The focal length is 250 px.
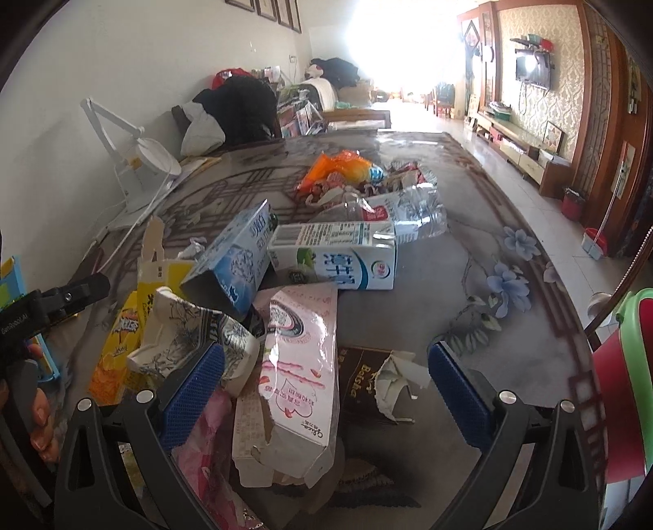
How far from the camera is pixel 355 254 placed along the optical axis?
20.4 cm

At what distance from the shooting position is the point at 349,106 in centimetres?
225.3

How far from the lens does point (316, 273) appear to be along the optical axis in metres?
0.224

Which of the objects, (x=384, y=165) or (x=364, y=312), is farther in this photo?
(x=384, y=165)

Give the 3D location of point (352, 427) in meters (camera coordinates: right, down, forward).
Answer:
(0.018, 0.107, 0.153)

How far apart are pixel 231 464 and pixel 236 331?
0.105 meters

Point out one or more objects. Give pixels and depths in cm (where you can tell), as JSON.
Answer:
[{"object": "blue-and-white carton", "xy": [235, 261], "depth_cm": 19.4}, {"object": "dark brown packet", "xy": [361, 383], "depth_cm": 15.0}, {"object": "white milk carton", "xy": [339, 257], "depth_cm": 20.9}, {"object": "torn pink tissue box", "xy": [300, 379]}, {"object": "paper cup", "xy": [192, 343]}]

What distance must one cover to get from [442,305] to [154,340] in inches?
9.29

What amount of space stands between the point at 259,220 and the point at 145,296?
13.1 centimetres

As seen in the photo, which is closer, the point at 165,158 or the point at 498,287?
the point at 498,287

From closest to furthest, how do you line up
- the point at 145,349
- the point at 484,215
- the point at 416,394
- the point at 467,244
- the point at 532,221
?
the point at 145,349 < the point at 416,394 < the point at 467,244 < the point at 484,215 < the point at 532,221

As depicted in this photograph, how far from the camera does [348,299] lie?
0.231 metres

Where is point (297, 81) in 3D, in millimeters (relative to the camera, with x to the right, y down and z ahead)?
(-305, -2010, 2018)

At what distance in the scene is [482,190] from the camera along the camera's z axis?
341 millimetres

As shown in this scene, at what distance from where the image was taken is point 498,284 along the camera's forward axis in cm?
21.5

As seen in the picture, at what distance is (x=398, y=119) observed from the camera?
326.9 centimetres

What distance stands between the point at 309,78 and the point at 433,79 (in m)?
2.705

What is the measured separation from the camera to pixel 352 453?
0.139m
